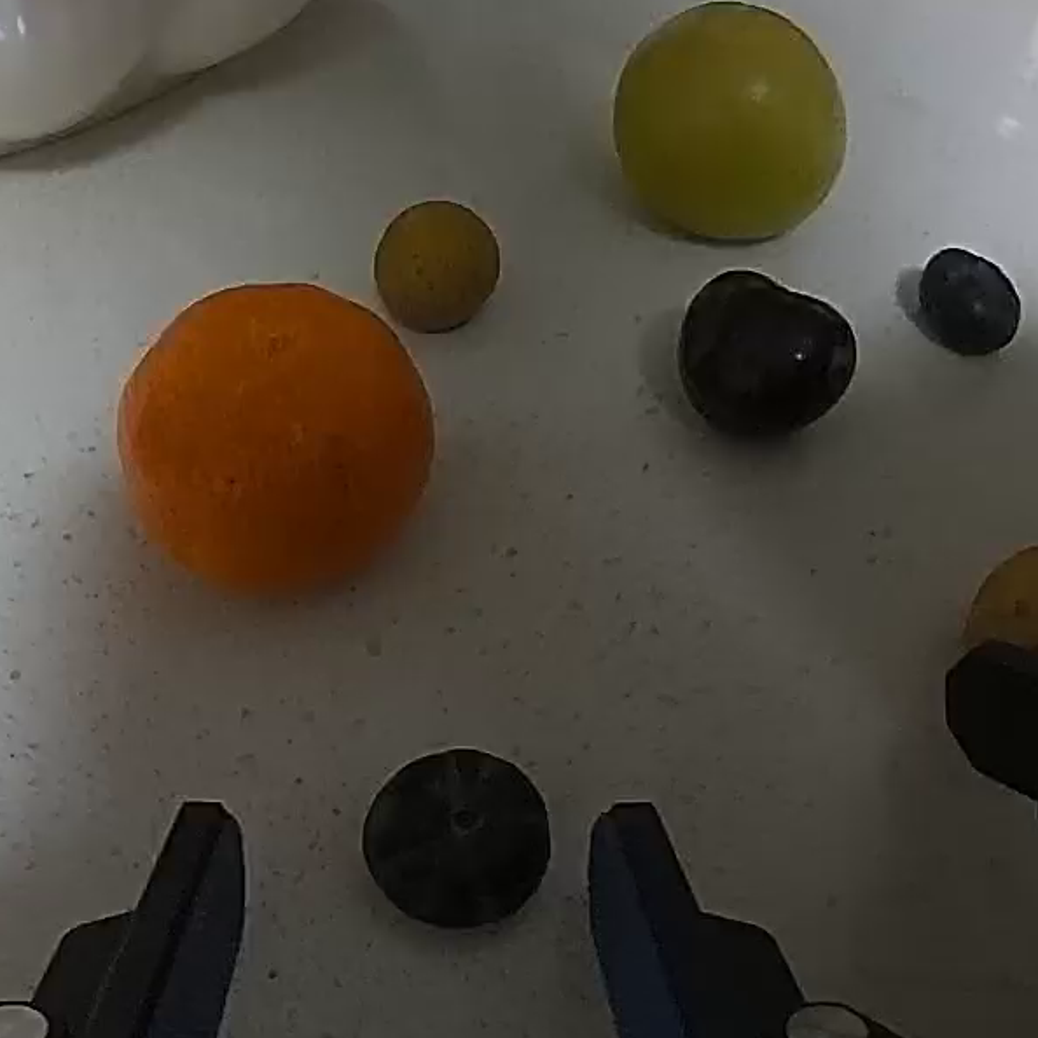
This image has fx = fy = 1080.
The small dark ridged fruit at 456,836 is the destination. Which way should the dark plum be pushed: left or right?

left

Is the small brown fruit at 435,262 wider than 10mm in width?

yes

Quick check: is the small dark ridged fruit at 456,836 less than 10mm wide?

no

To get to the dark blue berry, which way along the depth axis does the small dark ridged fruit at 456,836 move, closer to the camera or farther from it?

farther

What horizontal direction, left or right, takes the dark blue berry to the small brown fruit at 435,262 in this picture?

left

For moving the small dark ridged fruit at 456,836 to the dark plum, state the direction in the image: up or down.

up

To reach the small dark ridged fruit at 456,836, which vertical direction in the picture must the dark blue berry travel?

down

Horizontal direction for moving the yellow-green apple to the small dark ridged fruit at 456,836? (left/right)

left

